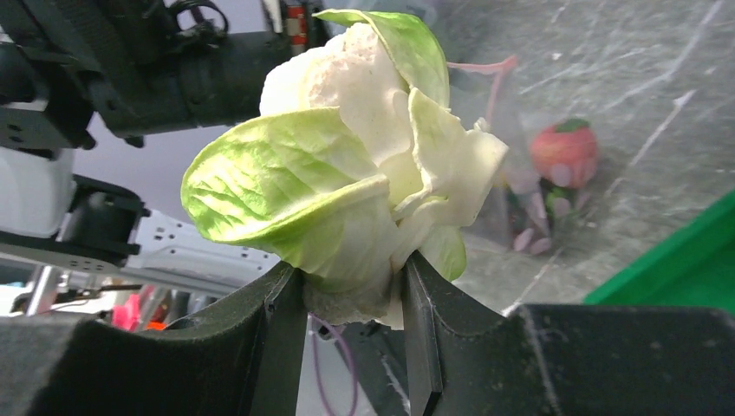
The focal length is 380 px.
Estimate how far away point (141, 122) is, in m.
0.227
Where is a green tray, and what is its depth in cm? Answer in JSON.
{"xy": [679, 275], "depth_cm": 34.8}
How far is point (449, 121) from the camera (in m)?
0.121
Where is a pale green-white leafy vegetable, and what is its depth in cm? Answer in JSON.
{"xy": [343, 182], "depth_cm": 10.9}
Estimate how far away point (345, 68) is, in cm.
11.7
